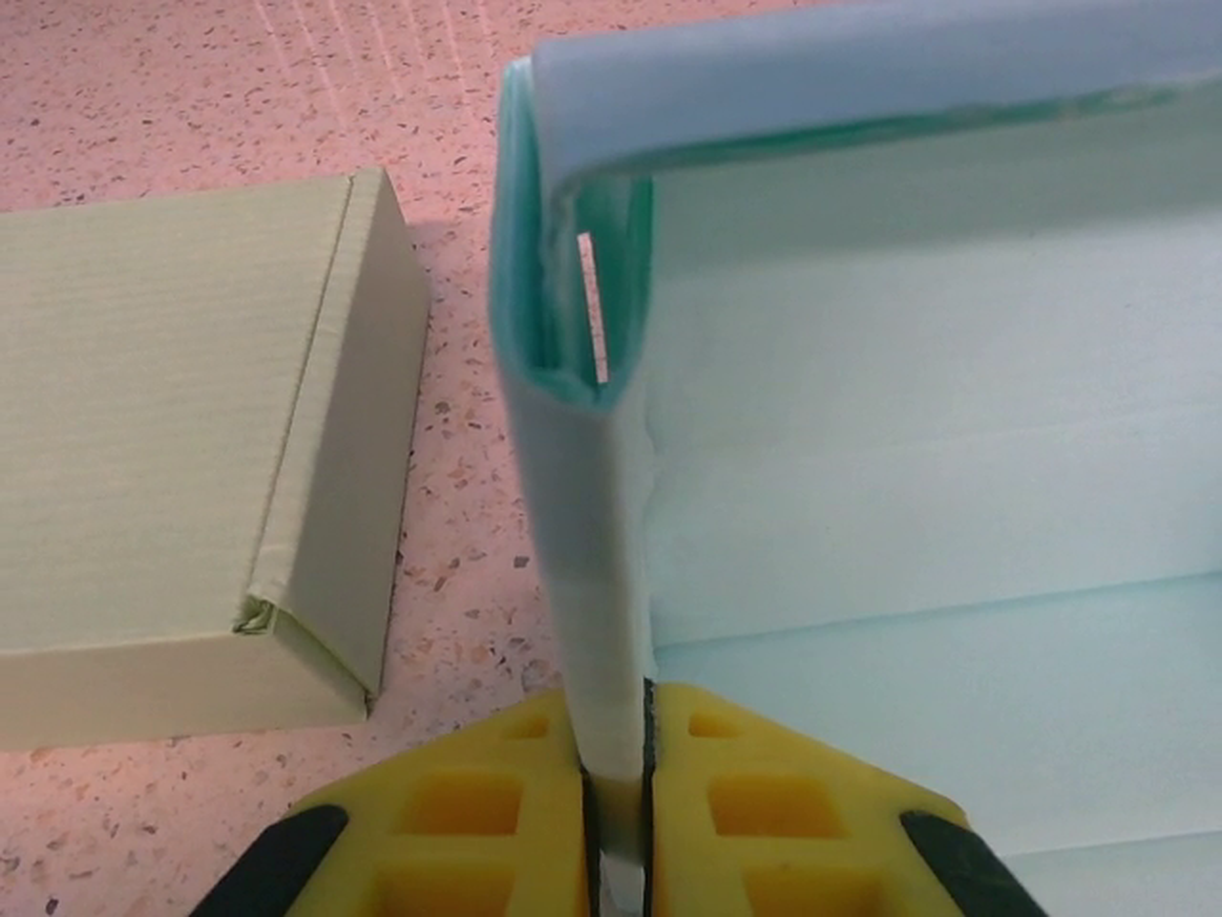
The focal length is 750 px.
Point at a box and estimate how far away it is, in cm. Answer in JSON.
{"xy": [210, 362], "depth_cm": 12.8}
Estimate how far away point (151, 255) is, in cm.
14.6
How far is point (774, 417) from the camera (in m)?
0.098
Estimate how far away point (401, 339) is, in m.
0.162
